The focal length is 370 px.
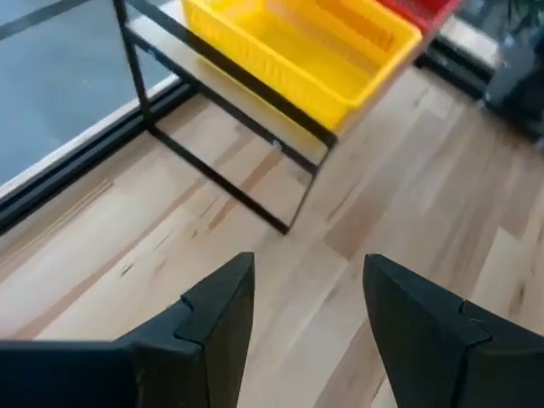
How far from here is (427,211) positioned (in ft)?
1.484

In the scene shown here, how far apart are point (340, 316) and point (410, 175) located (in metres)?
0.219

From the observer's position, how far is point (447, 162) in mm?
501

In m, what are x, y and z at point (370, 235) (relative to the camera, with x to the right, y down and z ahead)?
(0.113, 0.036, 0.420)

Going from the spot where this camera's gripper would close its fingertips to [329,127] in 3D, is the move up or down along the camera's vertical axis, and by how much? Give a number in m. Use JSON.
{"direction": "up", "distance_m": 0.072}

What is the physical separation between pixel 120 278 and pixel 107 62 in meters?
1.469

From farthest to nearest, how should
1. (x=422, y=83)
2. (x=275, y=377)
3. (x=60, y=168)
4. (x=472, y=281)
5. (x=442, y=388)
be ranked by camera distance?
(x=422, y=83) → (x=472, y=281) → (x=60, y=168) → (x=275, y=377) → (x=442, y=388)

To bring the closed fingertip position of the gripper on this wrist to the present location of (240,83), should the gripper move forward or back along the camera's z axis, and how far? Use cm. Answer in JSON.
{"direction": "forward", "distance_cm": 14.8}

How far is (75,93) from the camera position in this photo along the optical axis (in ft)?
4.719

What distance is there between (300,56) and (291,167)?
0.154 meters

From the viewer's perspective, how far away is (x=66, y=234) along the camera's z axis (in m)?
0.357

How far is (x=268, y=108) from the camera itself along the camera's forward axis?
27.8 centimetres

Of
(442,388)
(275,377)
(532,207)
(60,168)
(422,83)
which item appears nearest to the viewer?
(442,388)

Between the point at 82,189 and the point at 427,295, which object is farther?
the point at 82,189

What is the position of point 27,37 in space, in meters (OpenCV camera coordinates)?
(-1.007, -0.686, 1.536)

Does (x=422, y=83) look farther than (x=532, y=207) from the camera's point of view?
Yes

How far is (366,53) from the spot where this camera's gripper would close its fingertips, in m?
0.255

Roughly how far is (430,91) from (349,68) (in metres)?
0.316

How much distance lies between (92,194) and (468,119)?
0.532 m

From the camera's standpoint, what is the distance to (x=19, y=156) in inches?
49.89

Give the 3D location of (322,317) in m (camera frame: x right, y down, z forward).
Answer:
(0.051, 0.114, 0.363)

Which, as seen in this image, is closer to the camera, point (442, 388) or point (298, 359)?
point (442, 388)

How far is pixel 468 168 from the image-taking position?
0.503 meters

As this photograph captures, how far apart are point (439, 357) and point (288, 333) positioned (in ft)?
0.986

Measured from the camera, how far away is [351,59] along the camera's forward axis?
319mm

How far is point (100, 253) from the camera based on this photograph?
1.159 ft

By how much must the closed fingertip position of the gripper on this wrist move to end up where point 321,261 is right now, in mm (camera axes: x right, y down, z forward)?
(40, 41, 284)
